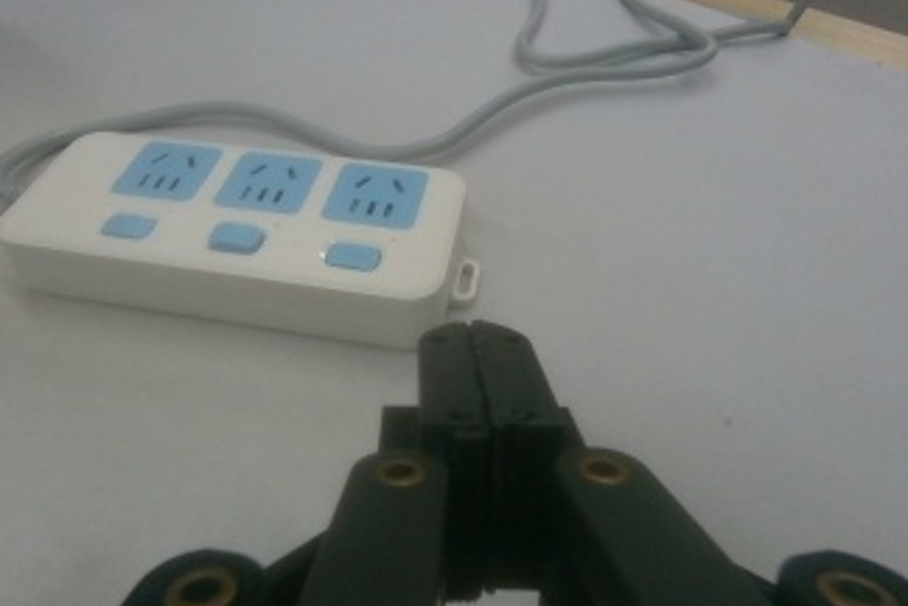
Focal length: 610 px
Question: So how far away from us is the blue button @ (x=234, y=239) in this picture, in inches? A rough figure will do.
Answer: 8 in

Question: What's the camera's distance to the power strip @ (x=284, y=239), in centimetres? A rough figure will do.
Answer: 21 cm

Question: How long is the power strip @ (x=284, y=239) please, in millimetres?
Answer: 177 mm

